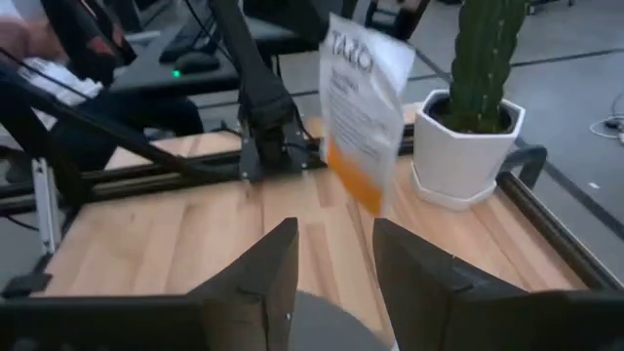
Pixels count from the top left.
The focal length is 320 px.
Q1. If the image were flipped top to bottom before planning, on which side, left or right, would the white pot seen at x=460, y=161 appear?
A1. right

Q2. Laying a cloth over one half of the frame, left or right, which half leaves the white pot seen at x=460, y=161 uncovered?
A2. left

